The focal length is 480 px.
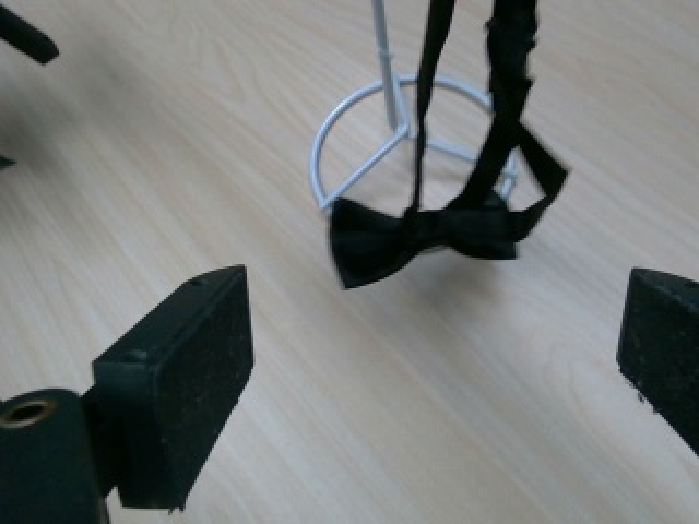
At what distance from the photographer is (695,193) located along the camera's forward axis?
0.890 feet

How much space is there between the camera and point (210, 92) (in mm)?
369

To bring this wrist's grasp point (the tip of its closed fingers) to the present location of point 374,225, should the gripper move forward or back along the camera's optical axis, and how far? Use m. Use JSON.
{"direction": "forward", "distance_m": 0.116}

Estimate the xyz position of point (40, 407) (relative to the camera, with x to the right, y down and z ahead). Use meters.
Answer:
(-0.039, 0.019, 0.064)

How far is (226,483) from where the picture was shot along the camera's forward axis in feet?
0.852

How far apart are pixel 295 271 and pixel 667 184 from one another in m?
0.237

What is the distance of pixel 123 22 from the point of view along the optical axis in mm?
417

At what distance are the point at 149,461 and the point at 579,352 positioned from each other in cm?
24.0

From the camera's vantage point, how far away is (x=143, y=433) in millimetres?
66

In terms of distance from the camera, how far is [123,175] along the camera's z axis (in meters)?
0.354

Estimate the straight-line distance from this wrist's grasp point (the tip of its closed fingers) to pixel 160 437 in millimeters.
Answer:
65

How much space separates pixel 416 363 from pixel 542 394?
70 millimetres

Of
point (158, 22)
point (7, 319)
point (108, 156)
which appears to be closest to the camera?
point (7, 319)

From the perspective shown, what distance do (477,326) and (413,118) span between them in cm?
15.2

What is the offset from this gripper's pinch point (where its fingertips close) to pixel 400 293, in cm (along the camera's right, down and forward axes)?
(1.2, 1.2, 17.1)

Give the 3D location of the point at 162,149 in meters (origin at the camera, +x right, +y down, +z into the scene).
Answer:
(-0.134, -0.082, 0.357)

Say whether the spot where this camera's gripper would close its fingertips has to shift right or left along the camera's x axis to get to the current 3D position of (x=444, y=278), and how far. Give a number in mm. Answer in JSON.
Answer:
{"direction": "right", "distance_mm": 38}

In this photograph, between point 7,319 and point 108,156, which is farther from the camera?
point 108,156

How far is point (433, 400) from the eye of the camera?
0.256m

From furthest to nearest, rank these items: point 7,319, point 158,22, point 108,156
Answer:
point 158,22, point 108,156, point 7,319

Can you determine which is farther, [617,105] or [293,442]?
[617,105]

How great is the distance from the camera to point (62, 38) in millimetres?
422

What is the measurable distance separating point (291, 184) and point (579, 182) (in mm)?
188

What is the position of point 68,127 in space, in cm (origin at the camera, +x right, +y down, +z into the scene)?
(-21.3, -10.3, 38.2)

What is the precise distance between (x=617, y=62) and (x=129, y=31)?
0.386 meters

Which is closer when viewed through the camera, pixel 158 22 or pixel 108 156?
pixel 108 156

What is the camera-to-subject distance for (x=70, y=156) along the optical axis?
14.56 inches
